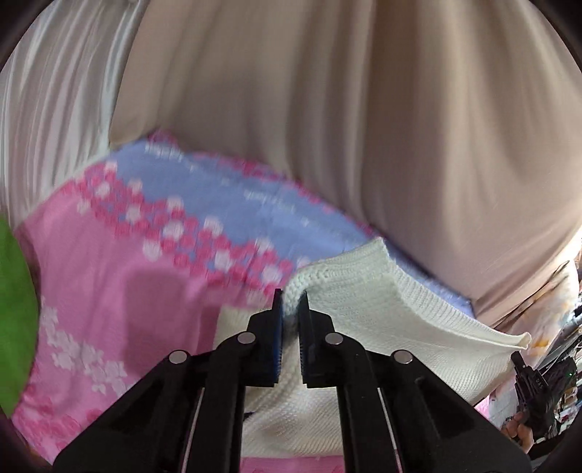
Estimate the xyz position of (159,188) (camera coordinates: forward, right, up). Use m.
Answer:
(0.384, -0.261, 0.095)

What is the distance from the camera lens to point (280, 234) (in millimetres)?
460

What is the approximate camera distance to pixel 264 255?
412mm

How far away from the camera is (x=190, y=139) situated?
0.511 m

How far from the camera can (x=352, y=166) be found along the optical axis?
49.3cm

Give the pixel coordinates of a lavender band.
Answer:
[226,197]

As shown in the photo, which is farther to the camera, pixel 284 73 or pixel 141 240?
pixel 284 73

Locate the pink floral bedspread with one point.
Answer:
(95,291)

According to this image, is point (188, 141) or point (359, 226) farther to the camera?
point (359, 226)

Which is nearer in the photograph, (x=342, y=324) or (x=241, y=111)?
(x=342, y=324)

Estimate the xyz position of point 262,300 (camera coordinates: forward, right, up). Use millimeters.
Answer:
(351, -46, -104)

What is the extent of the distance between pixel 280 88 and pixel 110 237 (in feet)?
1.422

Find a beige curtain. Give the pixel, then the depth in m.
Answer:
[346,109], 0.387 m

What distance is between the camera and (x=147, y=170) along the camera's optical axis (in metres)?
0.391

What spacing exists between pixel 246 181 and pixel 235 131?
0.128 m

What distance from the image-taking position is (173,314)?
0.884 ft

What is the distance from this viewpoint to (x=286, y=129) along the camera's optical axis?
0.494 meters

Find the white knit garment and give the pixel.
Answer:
(382, 302)

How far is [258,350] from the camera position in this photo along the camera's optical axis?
0.073 metres

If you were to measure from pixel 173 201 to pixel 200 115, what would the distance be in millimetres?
237

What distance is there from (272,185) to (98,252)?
43.4 centimetres
